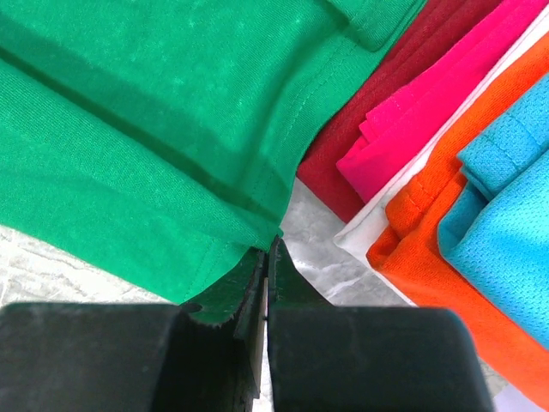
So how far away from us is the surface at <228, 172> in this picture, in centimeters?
16.0
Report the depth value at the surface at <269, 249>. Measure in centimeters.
12.8
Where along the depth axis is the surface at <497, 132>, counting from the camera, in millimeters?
95
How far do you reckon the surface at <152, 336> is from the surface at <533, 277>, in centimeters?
9.9
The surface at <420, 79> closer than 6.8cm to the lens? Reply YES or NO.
NO
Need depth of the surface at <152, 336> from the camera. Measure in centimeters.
3.2
